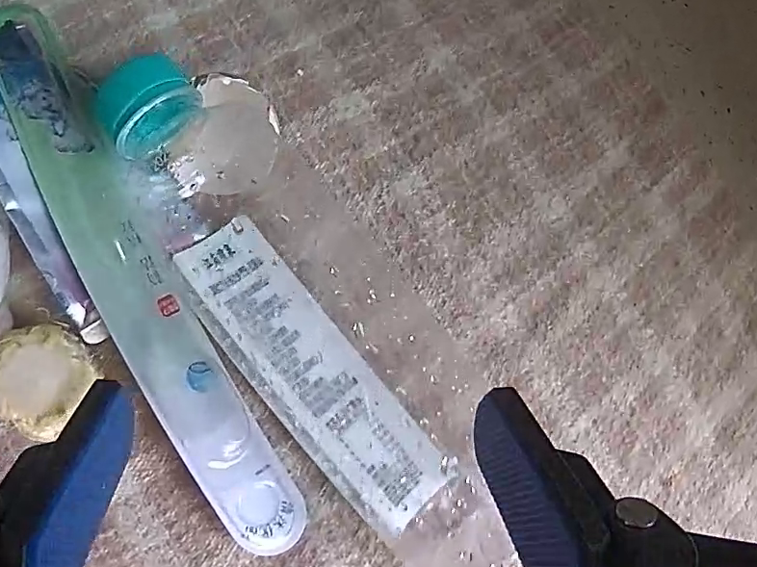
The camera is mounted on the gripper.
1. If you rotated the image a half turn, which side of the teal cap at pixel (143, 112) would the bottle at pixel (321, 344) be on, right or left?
Left
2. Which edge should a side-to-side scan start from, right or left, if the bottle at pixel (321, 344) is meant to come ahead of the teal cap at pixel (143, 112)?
Right
